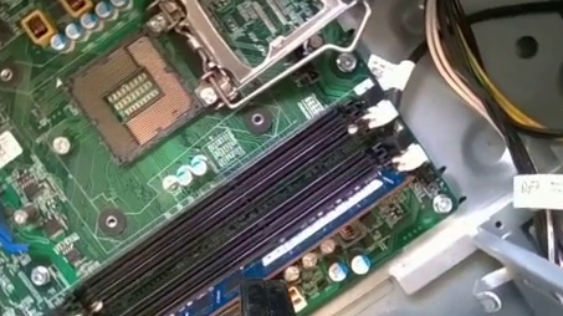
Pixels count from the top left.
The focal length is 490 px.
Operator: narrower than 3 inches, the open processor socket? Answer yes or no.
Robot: yes
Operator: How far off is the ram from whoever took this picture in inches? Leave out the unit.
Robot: 7.4
